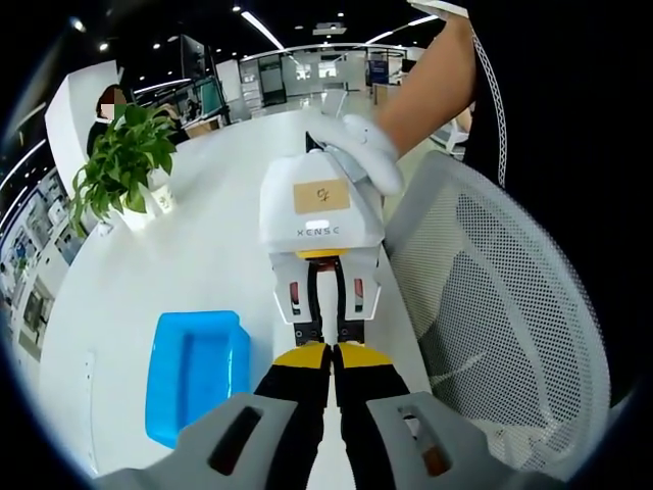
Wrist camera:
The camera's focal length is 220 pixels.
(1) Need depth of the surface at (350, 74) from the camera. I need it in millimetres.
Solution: Around 4203 millimetres
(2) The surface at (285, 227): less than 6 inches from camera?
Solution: Yes
